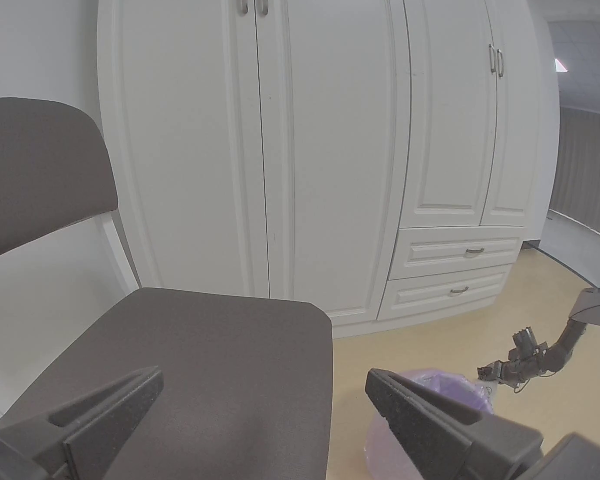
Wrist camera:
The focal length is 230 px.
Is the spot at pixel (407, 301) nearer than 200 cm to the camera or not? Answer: yes
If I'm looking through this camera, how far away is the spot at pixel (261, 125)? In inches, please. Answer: approx. 20 in
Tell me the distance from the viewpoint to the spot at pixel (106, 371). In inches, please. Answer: approx. 7 in
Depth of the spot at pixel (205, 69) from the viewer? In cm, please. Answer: approx. 42 cm
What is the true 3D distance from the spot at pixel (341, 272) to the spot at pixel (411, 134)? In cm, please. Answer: approx. 45 cm
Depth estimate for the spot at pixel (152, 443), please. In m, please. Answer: approx. 0.12 m
